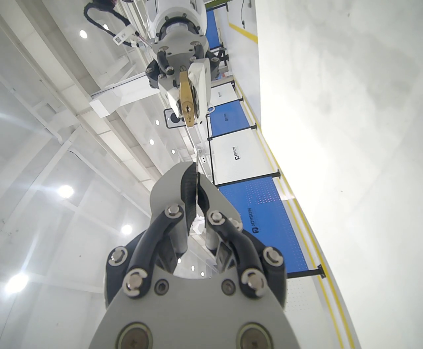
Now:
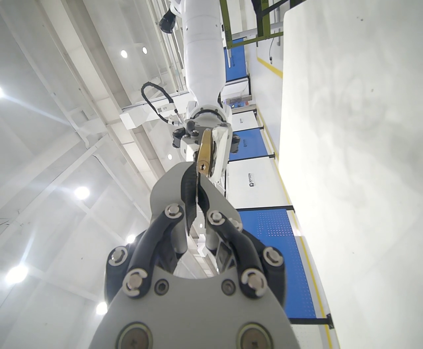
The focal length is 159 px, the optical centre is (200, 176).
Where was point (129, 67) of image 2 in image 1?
[91, 48]
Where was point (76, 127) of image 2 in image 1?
[45, 122]
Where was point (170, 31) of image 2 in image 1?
[130, 1]
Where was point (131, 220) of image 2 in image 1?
[123, 210]
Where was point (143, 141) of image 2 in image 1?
[120, 129]
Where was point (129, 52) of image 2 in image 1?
[89, 31]
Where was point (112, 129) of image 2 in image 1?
[84, 119]
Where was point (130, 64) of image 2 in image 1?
[91, 44]
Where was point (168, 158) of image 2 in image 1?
[150, 144]
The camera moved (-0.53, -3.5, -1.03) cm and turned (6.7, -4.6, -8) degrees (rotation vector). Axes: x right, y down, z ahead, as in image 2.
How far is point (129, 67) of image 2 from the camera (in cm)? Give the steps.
Match in image 1: (91, 48)
Lens distortion: too large to triangulate
Depth ≈ 376.3 cm
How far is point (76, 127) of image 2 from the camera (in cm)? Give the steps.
Match in image 1: (45, 122)
Lens distortion: too large to triangulate
Depth ≈ 259.1 cm
